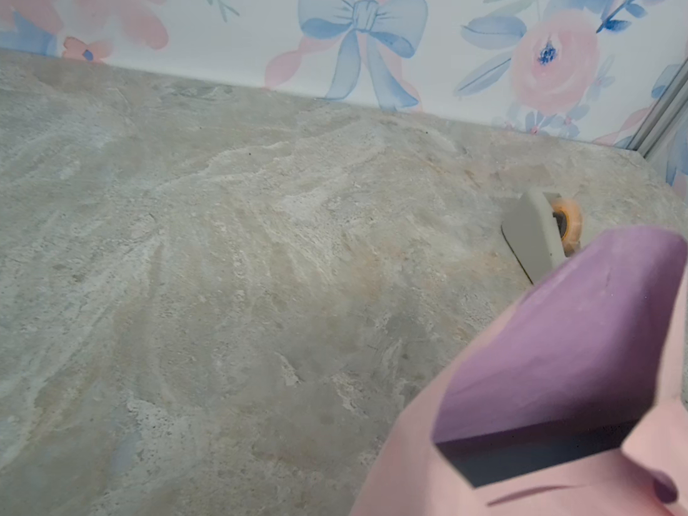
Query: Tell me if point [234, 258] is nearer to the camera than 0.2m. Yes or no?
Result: No
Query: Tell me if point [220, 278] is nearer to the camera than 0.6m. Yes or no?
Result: Yes
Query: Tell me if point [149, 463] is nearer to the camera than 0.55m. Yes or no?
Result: Yes
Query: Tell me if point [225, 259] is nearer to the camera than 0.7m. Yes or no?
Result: Yes
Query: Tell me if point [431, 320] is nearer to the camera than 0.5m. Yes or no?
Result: Yes
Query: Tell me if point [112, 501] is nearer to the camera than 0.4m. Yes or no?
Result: Yes
